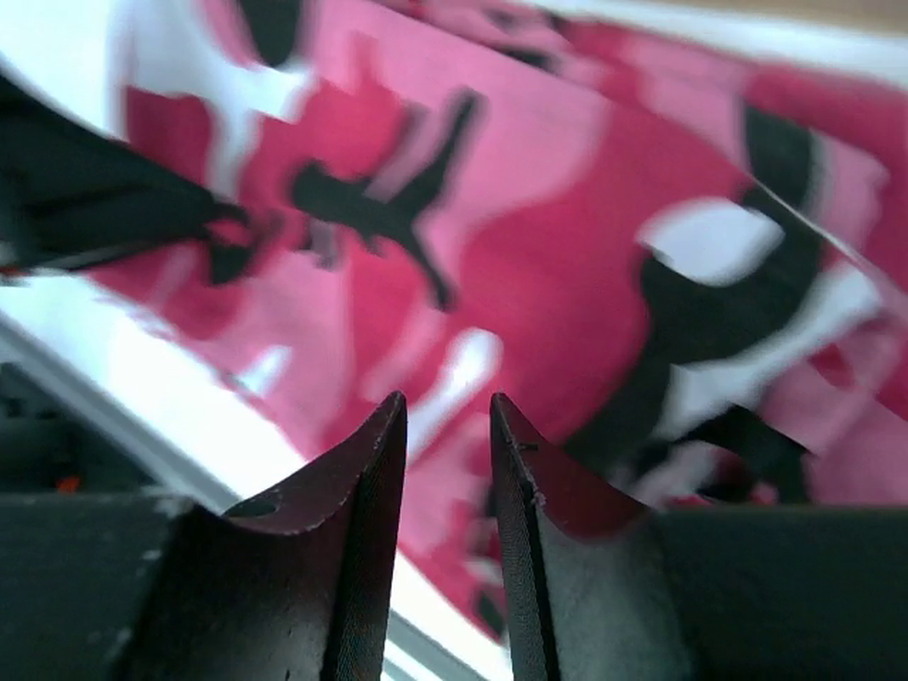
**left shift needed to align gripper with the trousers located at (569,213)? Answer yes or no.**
No.

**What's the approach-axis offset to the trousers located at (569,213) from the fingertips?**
Approx. 79 mm.

